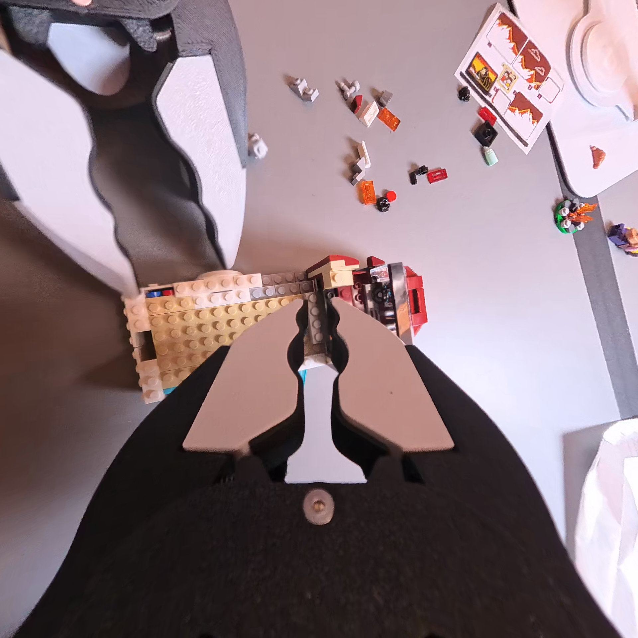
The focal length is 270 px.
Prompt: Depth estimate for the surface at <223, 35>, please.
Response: 0.103 metres

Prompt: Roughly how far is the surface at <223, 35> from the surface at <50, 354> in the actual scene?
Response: 0.180 metres

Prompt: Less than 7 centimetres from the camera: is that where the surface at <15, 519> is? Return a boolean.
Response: False

